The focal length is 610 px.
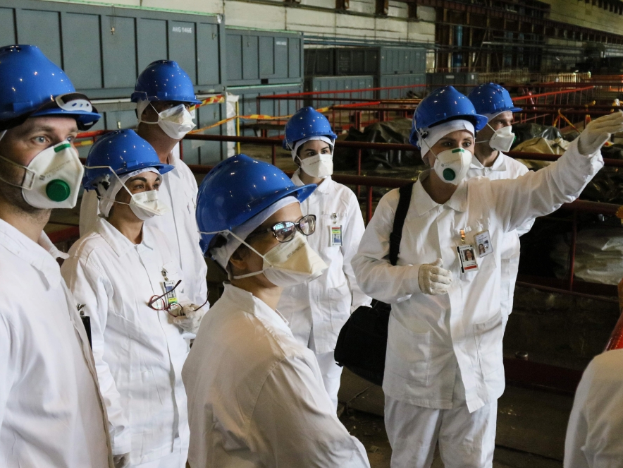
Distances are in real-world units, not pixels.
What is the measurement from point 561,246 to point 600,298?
1421 mm

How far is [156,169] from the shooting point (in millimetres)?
3129

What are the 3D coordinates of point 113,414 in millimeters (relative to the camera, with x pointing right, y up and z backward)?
(-732, -665, -2242)

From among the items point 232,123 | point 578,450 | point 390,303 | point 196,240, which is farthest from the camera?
point 232,123

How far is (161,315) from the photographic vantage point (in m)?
2.70

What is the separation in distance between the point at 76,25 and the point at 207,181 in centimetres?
882

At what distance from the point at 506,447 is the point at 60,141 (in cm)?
308

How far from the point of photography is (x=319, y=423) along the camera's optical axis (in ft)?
4.75

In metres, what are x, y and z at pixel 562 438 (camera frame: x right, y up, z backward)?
(1.53, -1.25, -3.75)

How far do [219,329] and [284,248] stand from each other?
13.0 inches

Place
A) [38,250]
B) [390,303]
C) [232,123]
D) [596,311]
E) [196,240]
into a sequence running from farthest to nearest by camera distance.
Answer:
[232,123] → [596,311] → [196,240] → [390,303] → [38,250]

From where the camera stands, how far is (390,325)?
2853 millimetres

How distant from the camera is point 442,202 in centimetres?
285

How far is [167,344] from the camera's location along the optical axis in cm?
267

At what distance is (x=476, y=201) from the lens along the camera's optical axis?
2.80 meters

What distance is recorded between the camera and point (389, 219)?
2858 mm

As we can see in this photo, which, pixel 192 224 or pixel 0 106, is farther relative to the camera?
pixel 192 224

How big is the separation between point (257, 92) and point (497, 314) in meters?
13.5

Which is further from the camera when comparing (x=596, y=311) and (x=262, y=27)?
(x=262, y=27)

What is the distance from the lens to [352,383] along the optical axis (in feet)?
14.5

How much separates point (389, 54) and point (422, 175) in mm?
21945

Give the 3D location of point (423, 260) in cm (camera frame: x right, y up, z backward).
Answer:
(50, -12, -276)

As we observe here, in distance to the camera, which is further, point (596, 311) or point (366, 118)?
point (366, 118)
